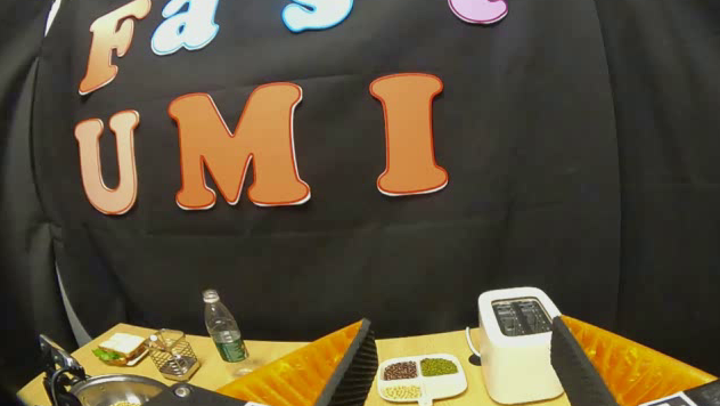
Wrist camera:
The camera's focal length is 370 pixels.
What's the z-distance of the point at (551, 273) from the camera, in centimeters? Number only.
84.2
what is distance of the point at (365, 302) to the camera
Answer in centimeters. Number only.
88.2
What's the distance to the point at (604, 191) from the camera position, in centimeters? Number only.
79.9
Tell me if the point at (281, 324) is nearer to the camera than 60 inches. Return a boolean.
true
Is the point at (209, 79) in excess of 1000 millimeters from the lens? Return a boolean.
false
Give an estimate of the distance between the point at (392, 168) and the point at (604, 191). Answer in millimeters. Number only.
562
